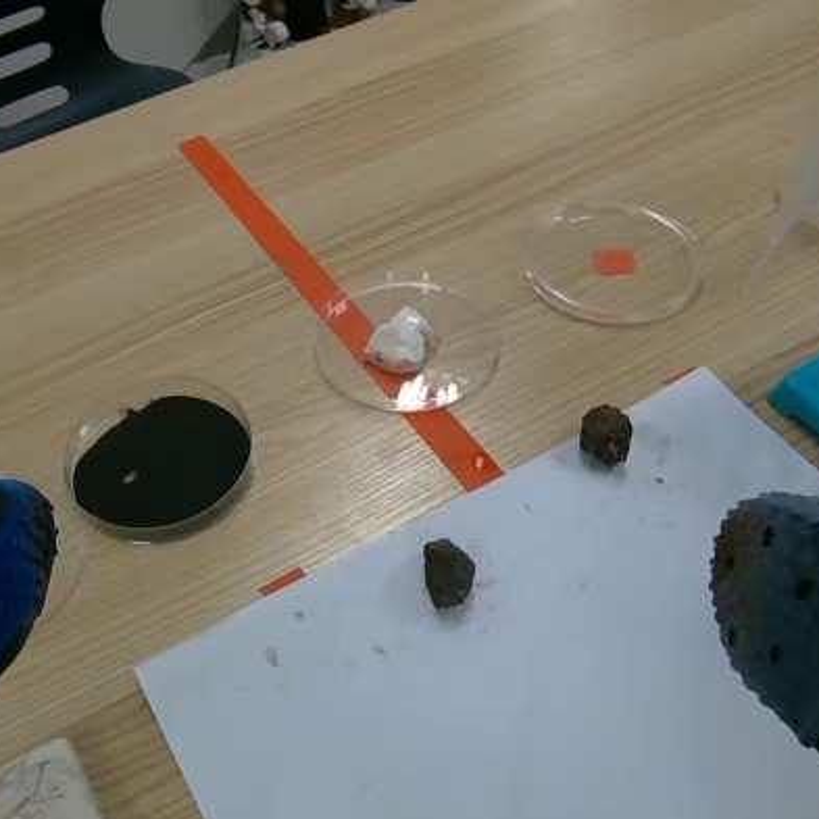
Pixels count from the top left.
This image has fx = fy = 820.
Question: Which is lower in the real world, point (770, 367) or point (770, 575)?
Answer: Point (770, 367).

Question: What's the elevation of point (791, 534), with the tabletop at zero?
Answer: About 0.226 m.

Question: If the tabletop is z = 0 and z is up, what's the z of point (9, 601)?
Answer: About 0.213 m.

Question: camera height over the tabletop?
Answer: About 0.306 m.

